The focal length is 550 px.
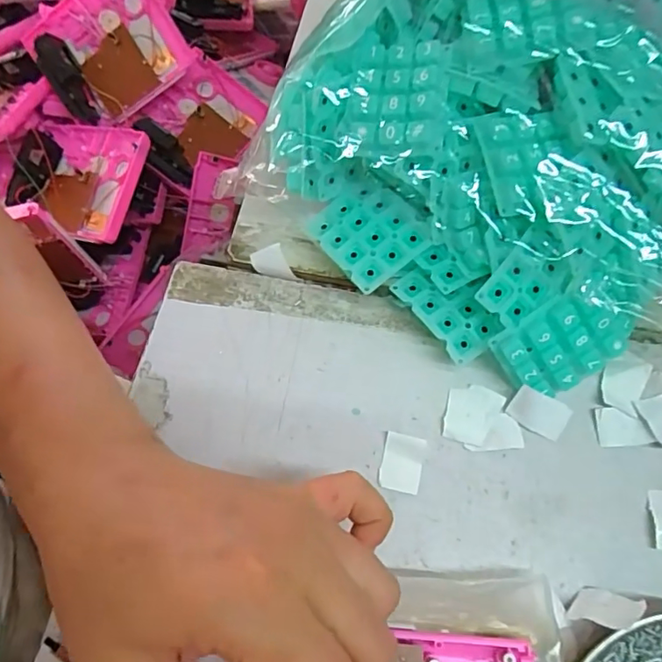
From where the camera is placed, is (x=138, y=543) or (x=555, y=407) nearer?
(x=138, y=543)

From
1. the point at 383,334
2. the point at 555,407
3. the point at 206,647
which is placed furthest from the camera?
the point at 383,334

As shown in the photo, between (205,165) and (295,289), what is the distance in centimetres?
36.8

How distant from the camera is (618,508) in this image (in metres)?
0.273

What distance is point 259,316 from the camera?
31.8 cm

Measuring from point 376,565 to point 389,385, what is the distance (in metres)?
0.118

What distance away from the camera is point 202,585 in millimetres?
153

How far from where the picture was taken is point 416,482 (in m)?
0.276

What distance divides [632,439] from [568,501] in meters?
0.049

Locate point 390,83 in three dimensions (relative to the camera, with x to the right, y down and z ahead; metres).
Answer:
(0.029, -0.122, 0.277)

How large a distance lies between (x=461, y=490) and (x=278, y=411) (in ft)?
0.338

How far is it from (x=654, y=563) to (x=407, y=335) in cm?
16.3

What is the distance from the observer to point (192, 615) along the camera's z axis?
0.492ft

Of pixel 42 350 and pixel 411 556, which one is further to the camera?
pixel 411 556

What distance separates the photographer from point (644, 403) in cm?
29.5

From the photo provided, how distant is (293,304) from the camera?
323 millimetres

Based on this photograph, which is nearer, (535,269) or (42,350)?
(42,350)

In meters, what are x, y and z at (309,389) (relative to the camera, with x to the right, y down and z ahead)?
(-0.012, 0.033, 0.299)

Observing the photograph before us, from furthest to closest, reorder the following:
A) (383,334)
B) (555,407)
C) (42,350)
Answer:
(383,334) → (555,407) → (42,350)

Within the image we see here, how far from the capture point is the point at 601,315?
0.276m

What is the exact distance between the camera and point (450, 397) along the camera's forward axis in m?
0.296

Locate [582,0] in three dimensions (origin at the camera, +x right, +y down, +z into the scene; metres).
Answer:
(0.119, -0.157, 0.272)

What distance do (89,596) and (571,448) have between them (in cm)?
23.4
